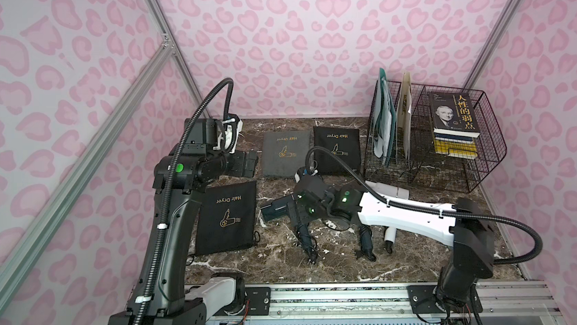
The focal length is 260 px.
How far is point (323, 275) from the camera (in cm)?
80.0
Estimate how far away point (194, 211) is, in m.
0.440
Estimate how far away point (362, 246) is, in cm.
83.3
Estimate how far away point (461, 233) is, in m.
0.434
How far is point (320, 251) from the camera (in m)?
0.844
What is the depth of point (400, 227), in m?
0.510
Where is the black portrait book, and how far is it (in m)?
(453, 113), 0.932 m
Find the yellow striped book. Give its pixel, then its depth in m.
(442, 142), 0.990 m
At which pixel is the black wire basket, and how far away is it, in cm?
(459, 127), 88.3 cm
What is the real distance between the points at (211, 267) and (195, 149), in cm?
51.8
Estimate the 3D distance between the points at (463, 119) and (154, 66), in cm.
106.6
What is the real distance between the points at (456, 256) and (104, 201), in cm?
84.5
